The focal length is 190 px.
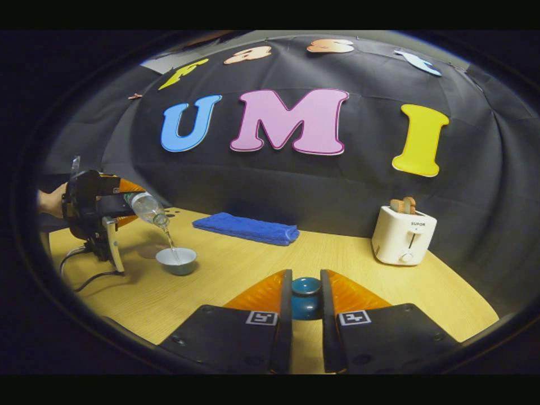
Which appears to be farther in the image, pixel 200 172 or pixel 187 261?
pixel 200 172

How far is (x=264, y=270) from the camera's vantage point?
0.362 meters

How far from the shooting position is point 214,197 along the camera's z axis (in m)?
0.737

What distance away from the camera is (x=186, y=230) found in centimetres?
58.7

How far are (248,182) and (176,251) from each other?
1.292ft

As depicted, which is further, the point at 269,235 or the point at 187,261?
the point at 269,235

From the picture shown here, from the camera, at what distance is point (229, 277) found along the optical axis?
0.322 m

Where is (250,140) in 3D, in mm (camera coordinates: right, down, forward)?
(-79, -250, 608)

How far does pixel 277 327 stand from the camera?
0.062m

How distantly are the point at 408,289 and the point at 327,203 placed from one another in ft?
1.301

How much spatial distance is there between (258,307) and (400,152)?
1.988 ft

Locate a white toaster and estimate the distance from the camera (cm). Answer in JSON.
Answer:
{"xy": [403, 236], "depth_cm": 30.6}

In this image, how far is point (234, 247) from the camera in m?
0.484

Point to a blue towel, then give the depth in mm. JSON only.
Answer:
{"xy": [248, 228], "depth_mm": 602}

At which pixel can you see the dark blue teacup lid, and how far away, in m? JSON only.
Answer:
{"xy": [305, 297], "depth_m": 0.107}

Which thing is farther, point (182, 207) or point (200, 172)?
point (182, 207)

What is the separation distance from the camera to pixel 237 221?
670 mm

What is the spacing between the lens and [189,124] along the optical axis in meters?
0.688

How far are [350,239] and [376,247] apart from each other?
0.137 metres

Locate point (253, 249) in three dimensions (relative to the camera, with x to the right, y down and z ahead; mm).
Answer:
(-47, 144, 476)
